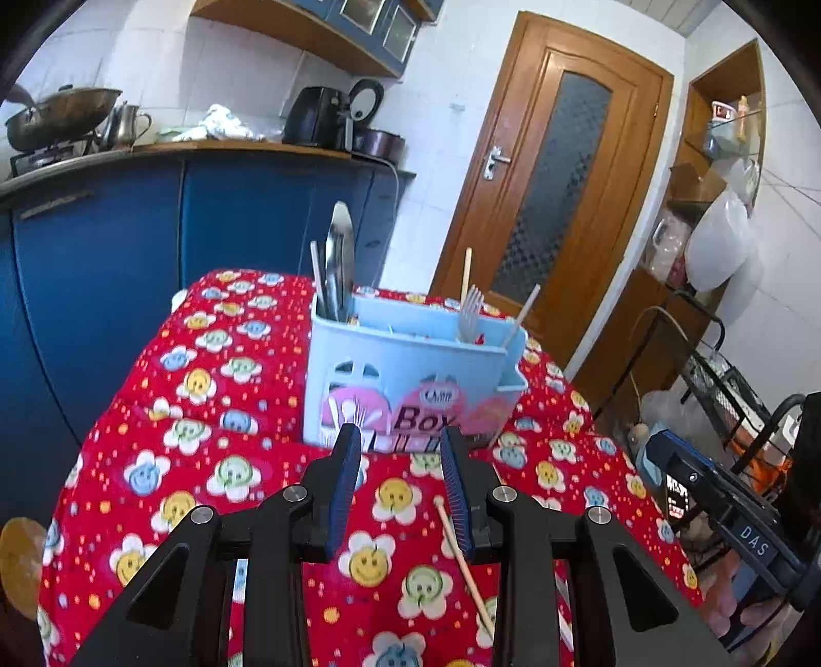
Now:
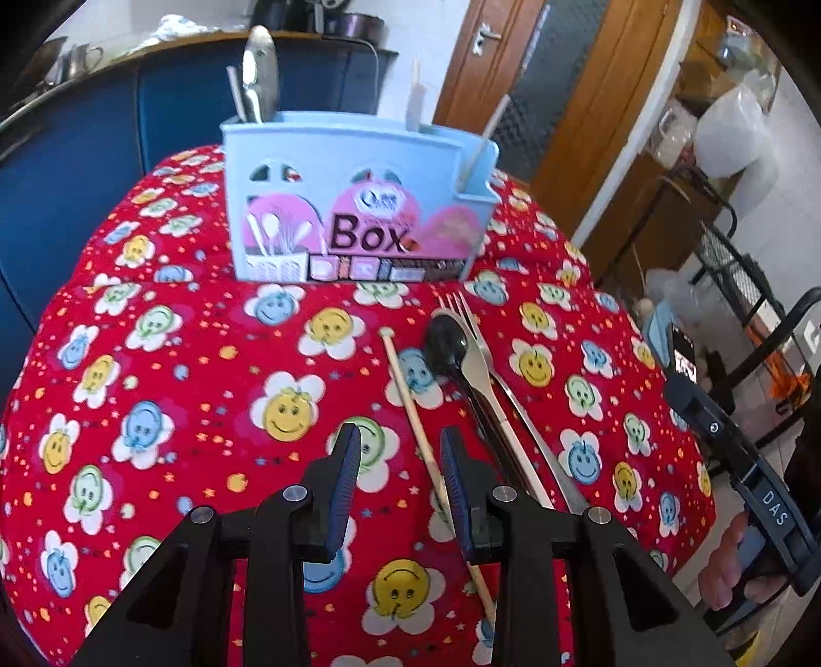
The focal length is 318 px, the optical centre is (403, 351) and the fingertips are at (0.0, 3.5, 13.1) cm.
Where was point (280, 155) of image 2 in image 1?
[365, 356]
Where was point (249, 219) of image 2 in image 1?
[330, 401]
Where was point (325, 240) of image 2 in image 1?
[390, 423]
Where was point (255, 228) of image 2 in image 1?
[334, 409]
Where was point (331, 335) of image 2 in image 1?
[397, 503]
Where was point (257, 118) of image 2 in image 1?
[334, 301]
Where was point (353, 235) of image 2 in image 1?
[414, 421]
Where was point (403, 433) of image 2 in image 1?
[455, 576]
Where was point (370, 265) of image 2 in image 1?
[422, 441]
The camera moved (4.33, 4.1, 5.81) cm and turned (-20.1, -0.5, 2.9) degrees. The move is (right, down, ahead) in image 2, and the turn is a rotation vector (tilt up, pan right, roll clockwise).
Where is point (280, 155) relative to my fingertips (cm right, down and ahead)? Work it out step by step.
In image 1: (365, 356)
Lens distortion: too large to triangulate
Depth ≈ 14.4 cm
Right of the camera ≈ -6.9 cm
Down from the camera ≈ -11.0 cm
From the fingertips = (right, down, depth) - fingertips = (-6.9, -11.0, 14.4) - (0.0, 3.5, 13.1) = (-6.9, -14.5, 1.3) cm
Would closing now pinch that exact spot? no
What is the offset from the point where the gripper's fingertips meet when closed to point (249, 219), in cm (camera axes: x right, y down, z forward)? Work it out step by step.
In image 1: (330, 401)
Lens distortion: too large to triangulate
Depth ≈ 16.7 cm
Right of the camera ≈ -9.5 cm
Down from the camera ≈ -8.1 cm
From the fingertips = (right, down, depth) - fingertips = (-9.5, -8.1, 16.7) - (0.0, 3.5, 13.1) = (-9.5, -11.6, 3.6) cm
Would closing now pinch that exact spot? no
